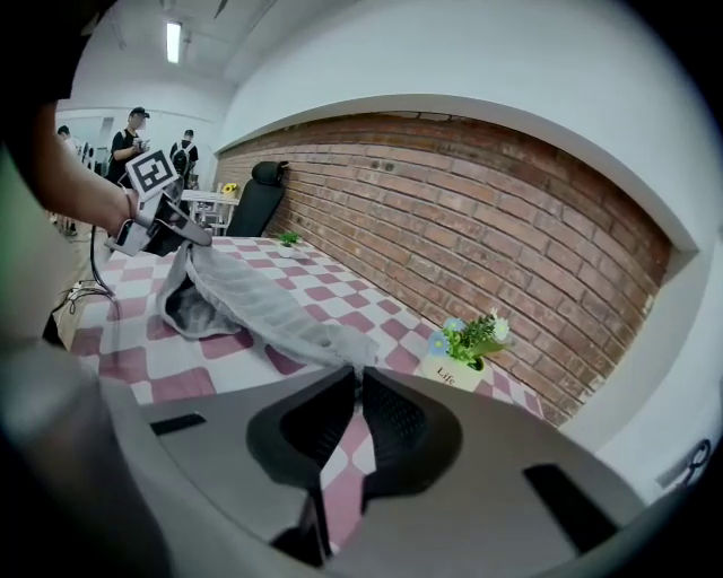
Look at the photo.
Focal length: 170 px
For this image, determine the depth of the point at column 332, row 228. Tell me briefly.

It's about 30.4 inches away.

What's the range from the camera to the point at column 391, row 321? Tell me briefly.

Close to 18.7 inches.

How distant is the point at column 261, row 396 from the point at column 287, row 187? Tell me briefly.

47.9 inches

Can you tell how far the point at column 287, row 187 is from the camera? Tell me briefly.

37.9 inches.

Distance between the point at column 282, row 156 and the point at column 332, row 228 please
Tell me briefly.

My estimate is 32.1 inches.

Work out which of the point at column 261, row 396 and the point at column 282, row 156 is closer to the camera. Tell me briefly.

That would be the point at column 261, row 396.

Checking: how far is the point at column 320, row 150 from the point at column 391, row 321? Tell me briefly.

About 37.1 inches, straight-line.

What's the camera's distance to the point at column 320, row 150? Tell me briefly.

That's 30.3 inches.

